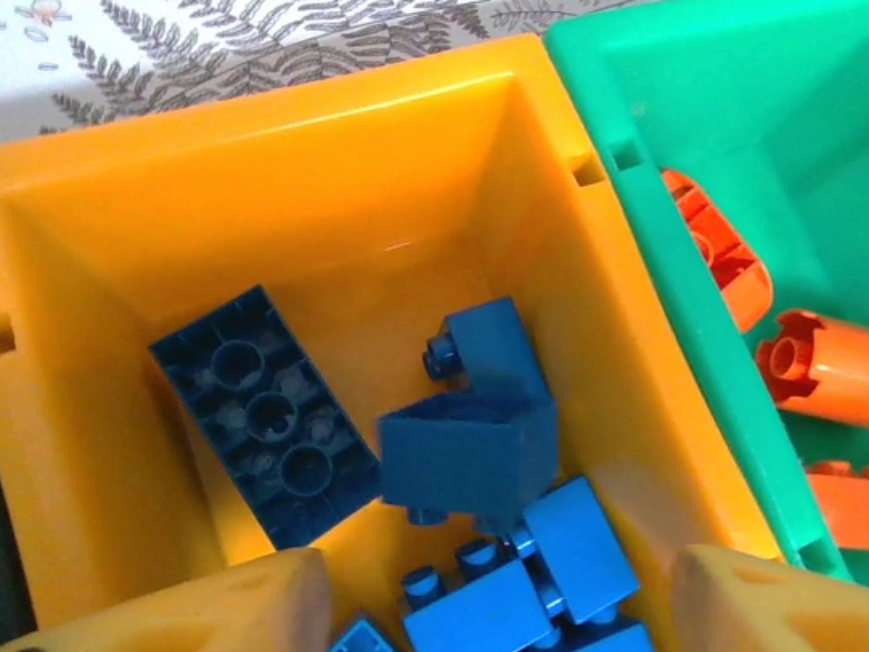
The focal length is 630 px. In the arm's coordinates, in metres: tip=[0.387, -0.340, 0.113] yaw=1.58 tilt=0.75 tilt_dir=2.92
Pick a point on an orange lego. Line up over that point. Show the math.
Orange lego: pixel (828, 368)
Spot straight below the gripper: (435, 551)
Gap right in the picture ~ 0.112 m
Gap up in the picture ~ 0.050 m
Picture right, in the arm's axes = (cos(yaw), sin(yaw)) = (cos(1.58), sin(1.58)) = (-0.009, 1.000)
Picture up, in the arm's axes = (-sin(yaw), cos(yaw)) = (-1.000, -0.009)
Move = gap right * picture right + gap up * picture up = 0.112 * (-0.009, 1.000) + 0.050 * (-1.000, -0.009) = (-0.051, 0.112) m
Target = tip + move = (0.387, -0.340) + (-0.051, 0.112) = (0.336, -0.228) m
Length of the move = sqrt((-0.051)**2 + 0.112**2) = 0.123 m
Lined up before the move (within 0.02 m)? 0.123 >= 0.02, so no
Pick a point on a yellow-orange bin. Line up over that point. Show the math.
Yellow-orange bin: pixel (395, 196)
Spot straight below the gripper: (435, 551)
Gap right in the picture ~ -0.015 m
Gap up in the picture ~ 0.088 m
Picture right, in the arm's axes = (cos(yaw), sin(yaw)) = (cos(1.58), sin(1.58)) = (-0.009, 1.000)
Picture up, in the arm's axes = (-sin(yaw), cos(yaw)) = (-1.000, -0.009)
Move = gap right * picture right + gap up * picture up = -0.015 * (-0.009, 1.000) + 0.088 * (-1.000, -0.009) = (-0.088, -0.016) m
Target = tip + move = (0.387, -0.340) + (-0.088, -0.016) = (0.299, -0.356) m
Length of the move = sqrt((-0.088)**2 + (-0.016)**2) = 0.089 m
Lined up before the move (within 0.02 m)? 0.089 >= 0.02, so no
